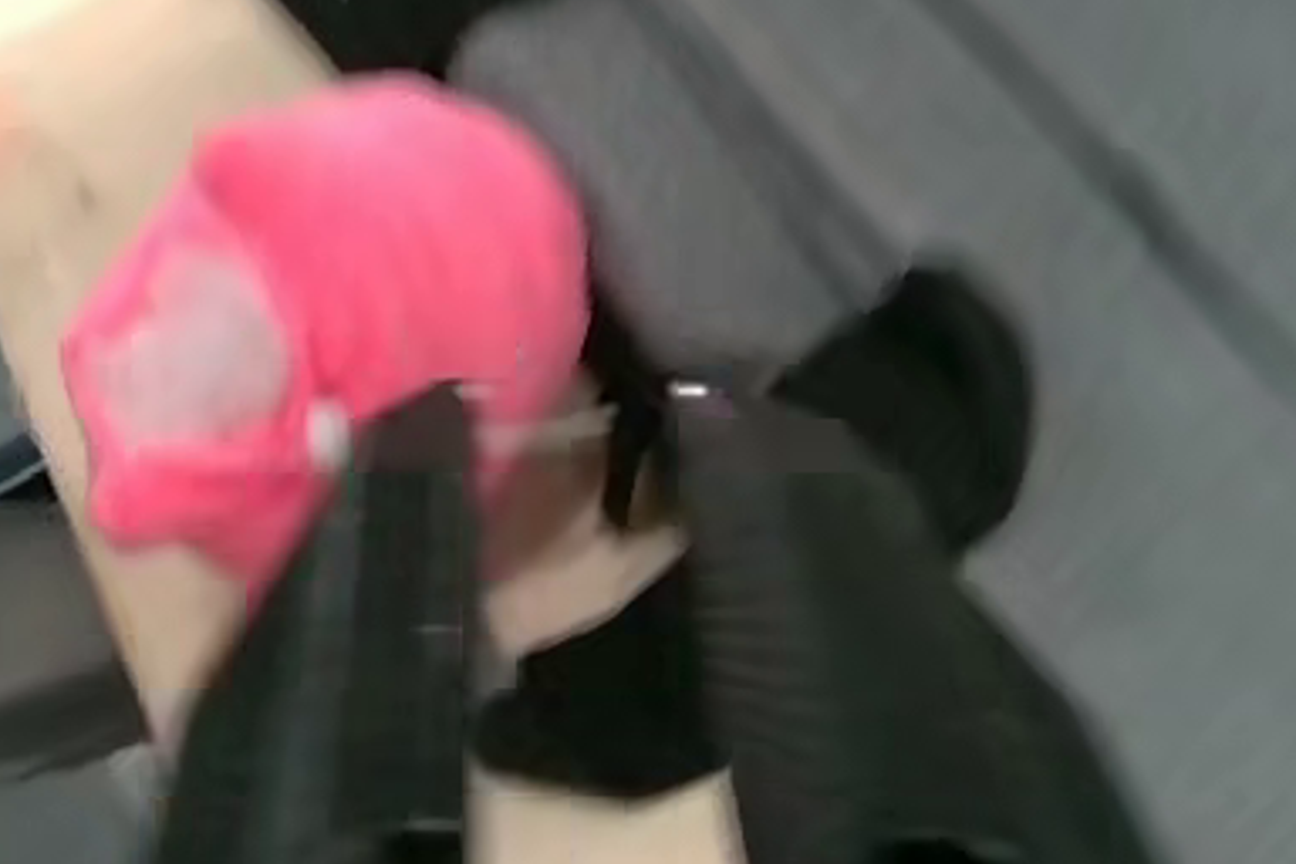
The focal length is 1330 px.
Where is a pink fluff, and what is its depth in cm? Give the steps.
Location: (406, 227)
Opposite edges: (85, 428), (579, 210)
Span in pixels = sqrt((579 - 85)^2 + (428 - 210)^2) = 540 px
True span: about 8.6 cm
Distance = focal length * true span / span in pixels = 1330 * 8.6 / 540 = 21.2 cm
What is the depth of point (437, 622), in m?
0.070
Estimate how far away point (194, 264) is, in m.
0.189
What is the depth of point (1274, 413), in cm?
20.1
